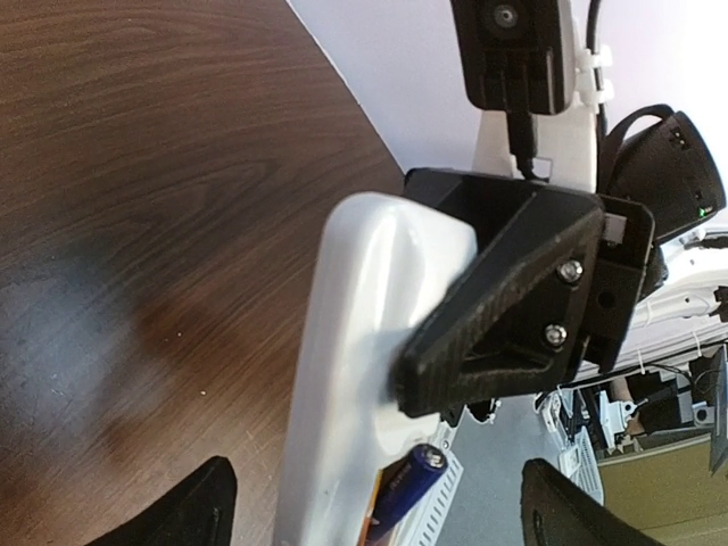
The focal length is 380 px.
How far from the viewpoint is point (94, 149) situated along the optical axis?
0.217 metres

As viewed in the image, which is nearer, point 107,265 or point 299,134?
point 107,265

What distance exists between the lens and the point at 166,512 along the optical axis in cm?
6.2

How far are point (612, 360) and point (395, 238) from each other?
10.6 cm

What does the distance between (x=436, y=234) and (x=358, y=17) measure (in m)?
0.619

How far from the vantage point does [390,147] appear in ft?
1.997

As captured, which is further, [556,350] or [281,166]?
[281,166]

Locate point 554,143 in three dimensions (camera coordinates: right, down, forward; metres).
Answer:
(0.066, -0.051, 0.123)

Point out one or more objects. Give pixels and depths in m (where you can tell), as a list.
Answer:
- purple battery [407,484]: 0.087 m
- remote control [353,341]: 0.069 m
- orange battery [373,518]

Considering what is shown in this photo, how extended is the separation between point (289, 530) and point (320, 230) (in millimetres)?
323

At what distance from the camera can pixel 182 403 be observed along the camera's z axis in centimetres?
21.9

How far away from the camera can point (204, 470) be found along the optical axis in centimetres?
8.1

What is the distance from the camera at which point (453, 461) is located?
413 mm

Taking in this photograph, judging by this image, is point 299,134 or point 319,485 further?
point 299,134

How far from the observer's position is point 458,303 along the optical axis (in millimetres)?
75

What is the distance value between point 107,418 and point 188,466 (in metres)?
0.060

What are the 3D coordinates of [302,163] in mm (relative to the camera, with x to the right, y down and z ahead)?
(-76, -129, 389)

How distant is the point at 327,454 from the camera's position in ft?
0.234
